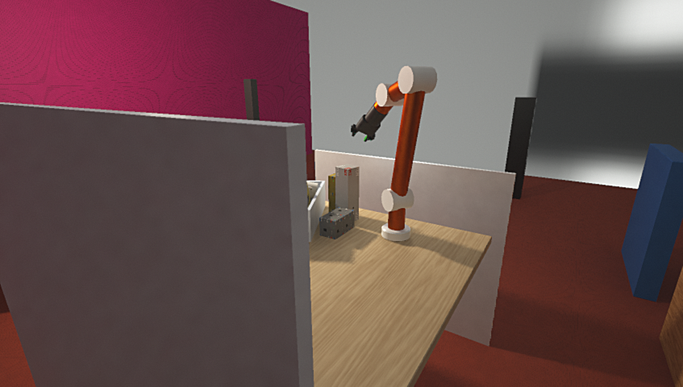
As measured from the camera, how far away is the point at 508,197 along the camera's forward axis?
59.93 inches

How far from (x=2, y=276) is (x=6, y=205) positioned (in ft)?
1.174

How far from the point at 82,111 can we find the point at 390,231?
0.972 meters

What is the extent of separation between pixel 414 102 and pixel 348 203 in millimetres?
485

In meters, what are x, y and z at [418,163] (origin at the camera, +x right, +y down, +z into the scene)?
(0.388, -0.151, 1.712)

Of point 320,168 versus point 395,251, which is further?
point 320,168

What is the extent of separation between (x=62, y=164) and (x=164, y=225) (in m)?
0.242

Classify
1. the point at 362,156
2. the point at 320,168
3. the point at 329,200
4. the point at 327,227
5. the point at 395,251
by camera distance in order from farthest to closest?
1. the point at 320,168
2. the point at 362,156
3. the point at 329,200
4. the point at 327,227
5. the point at 395,251

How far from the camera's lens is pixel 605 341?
178.6 cm

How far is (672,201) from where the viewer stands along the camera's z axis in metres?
1.944

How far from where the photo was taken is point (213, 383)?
38.9 centimetres

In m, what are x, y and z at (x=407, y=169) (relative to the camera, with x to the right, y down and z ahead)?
(0.220, -0.079, 1.136)

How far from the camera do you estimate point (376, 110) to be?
4.173 ft

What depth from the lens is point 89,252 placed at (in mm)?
502

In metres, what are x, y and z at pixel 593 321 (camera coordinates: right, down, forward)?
(1.424, 0.723, 1.938)

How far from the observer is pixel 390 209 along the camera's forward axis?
1187 millimetres

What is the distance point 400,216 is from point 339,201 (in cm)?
28.1

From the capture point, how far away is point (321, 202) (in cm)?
144.6

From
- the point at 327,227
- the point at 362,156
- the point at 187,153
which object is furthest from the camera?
the point at 362,156

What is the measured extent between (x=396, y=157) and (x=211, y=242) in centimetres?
89.0

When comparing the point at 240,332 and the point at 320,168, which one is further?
the point at 320,168

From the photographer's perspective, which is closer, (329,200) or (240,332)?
(240,332)

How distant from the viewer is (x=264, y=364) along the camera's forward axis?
320 millimetres
